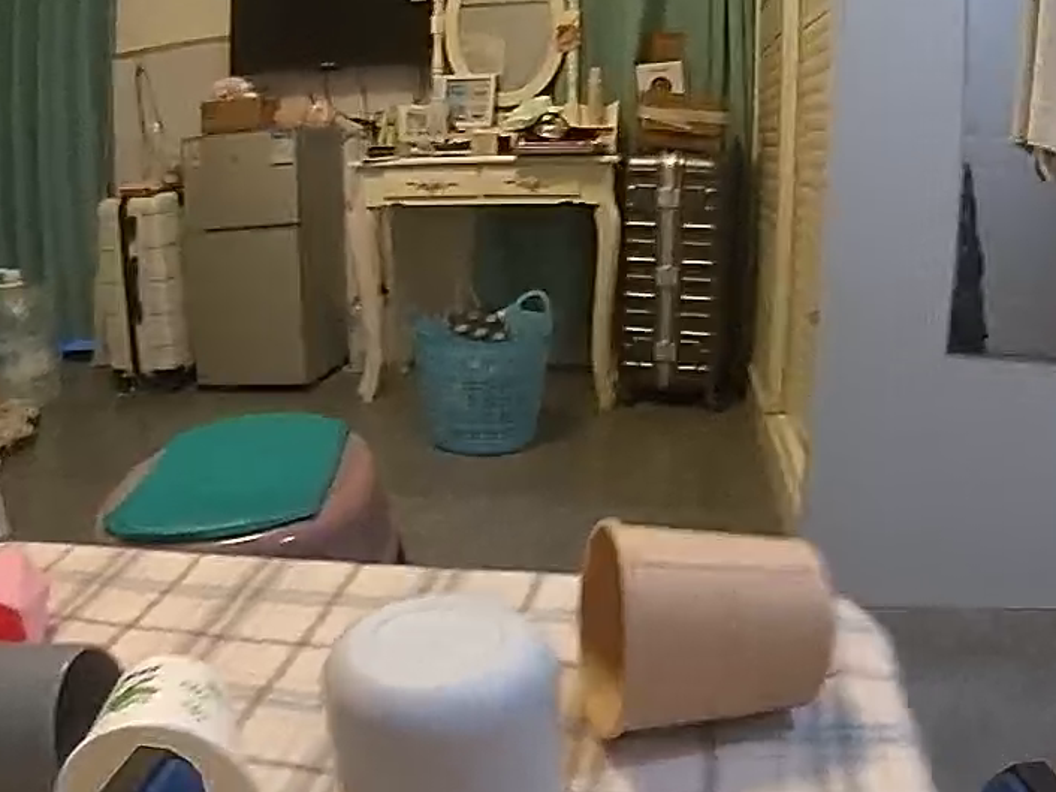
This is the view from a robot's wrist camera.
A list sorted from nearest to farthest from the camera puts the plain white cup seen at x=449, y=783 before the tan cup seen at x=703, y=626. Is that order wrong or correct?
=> Correct
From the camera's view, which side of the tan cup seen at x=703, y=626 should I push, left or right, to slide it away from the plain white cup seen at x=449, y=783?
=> Left
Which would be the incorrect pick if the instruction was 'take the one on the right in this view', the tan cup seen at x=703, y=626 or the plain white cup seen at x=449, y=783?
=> The plain white cup
